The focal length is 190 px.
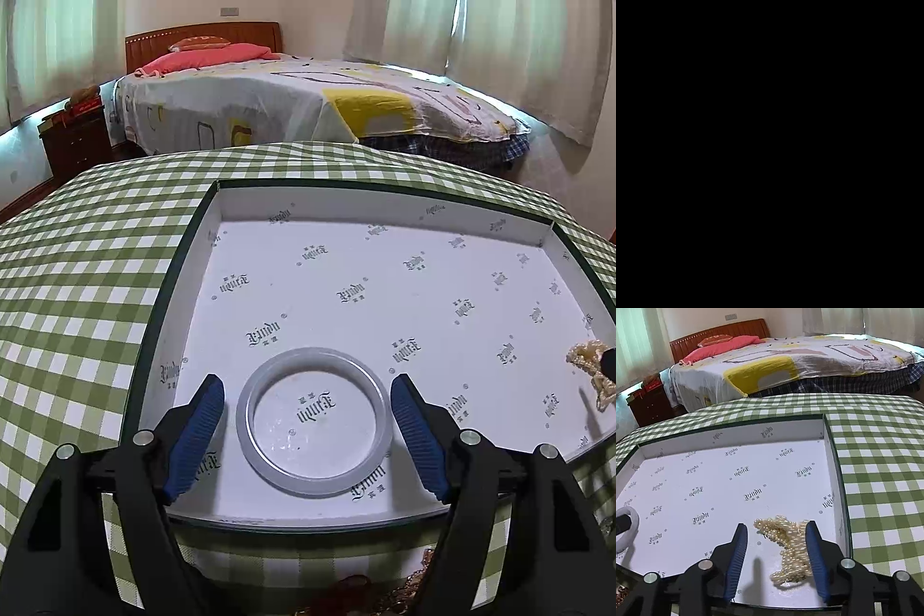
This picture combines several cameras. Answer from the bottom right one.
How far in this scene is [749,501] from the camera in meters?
0.184

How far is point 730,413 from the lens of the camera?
0.349m

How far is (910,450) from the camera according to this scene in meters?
0.201

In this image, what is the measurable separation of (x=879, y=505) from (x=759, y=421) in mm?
176

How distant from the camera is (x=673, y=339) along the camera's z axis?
5.940 ft

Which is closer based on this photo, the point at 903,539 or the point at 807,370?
the point at 903,539

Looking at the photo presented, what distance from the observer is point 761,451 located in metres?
0.246

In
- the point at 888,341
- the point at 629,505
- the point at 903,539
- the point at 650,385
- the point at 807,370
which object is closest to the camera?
the point at 903,539

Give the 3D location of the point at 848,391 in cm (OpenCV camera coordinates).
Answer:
(31.1, -29.3, 68.6)

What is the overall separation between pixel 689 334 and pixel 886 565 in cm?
275.8

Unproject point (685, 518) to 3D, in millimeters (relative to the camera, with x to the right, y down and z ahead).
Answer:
(-90, 57, 181)

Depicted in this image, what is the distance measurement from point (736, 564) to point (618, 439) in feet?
9.106

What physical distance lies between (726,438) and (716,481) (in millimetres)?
75

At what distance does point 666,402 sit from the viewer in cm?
185.3

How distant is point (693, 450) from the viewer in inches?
11.25

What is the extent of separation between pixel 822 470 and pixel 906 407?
12.57 inches

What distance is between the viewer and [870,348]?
0.847 m

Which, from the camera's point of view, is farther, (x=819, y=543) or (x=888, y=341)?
(x=888, y=341)

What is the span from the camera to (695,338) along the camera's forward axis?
192.5 cm

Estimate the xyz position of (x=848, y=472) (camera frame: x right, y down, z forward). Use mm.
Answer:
(84, 10, 192)

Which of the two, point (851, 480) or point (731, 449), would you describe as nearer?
point (851, 480)

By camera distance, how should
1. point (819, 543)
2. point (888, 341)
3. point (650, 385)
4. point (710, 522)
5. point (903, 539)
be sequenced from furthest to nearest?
1. point (650, 385)
2. point (888, 341)
3. point (710, 522)
4. point (903, 539)
5. point (819, 543)

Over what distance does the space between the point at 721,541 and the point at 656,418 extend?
2.213 metres
